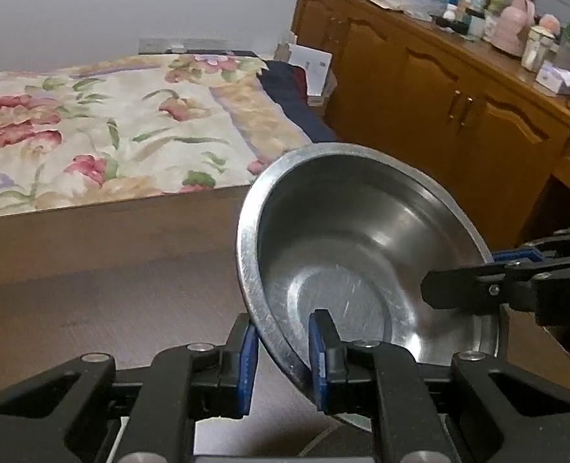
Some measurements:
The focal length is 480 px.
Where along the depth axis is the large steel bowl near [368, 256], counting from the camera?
Roughly 0.23 metres
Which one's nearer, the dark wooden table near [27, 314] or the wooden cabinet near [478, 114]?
The dark wooden table
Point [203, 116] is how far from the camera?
Roughly 1.15 metres
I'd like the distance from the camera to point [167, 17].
Roughly 2.00 metres
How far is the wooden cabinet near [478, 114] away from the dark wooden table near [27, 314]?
Roughly 1.42 metres
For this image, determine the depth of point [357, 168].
Roughly 0.21 metres
